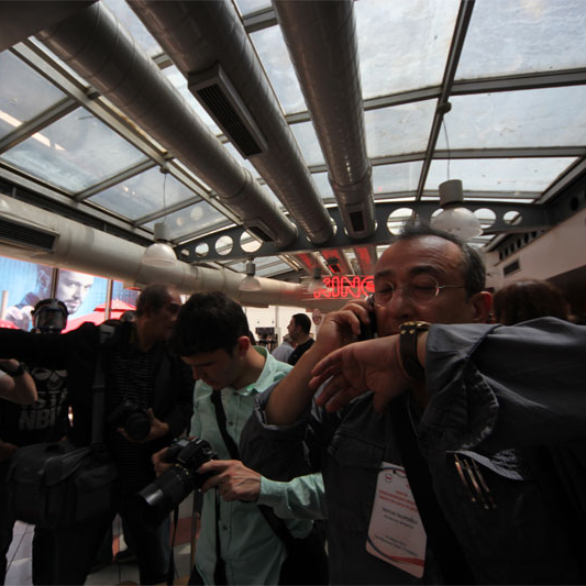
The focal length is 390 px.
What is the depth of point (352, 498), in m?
0.580
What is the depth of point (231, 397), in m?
0.874
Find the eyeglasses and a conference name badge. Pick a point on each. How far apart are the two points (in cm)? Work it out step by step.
Eyeglasses: pixel (412, 290), depth ~ 62.9 cm
Conference name badge: pixel (396, 523), depth ~ 53.3 cm
Difference in the image plane ~ 32.8 cm
Depth difference = 62.9 - 53.3 = 9.6 cm
Straight-line distance = sqrt(difference in the image plane**2 + depth difference**2) = sqrt(32.8**2 + 9.6**2) = 34.2 cm
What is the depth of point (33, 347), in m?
0.988
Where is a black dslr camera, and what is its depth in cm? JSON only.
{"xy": [176, 478], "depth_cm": 72.0}
